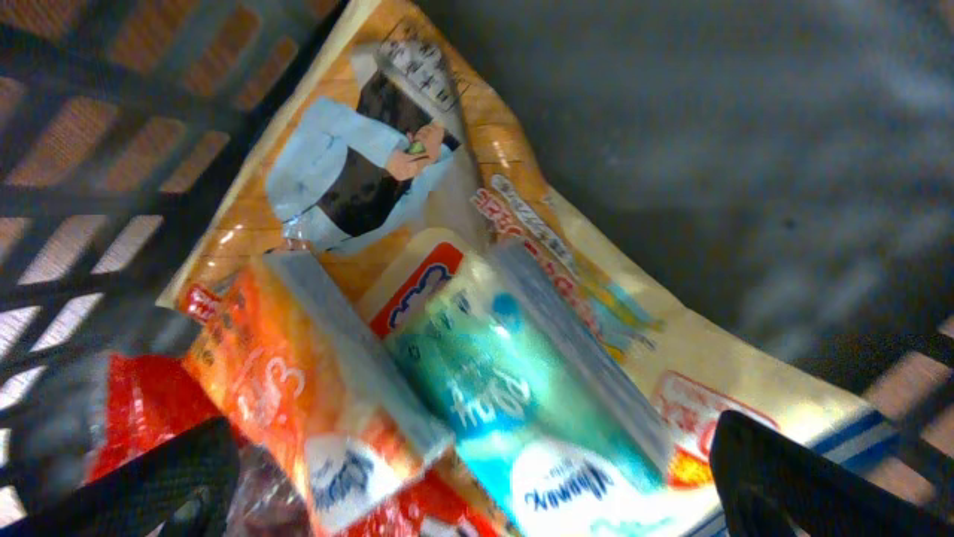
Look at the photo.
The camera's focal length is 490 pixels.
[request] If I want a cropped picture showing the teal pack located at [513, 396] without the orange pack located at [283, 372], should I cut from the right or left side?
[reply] left
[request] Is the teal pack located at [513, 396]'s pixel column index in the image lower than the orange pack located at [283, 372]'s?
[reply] no
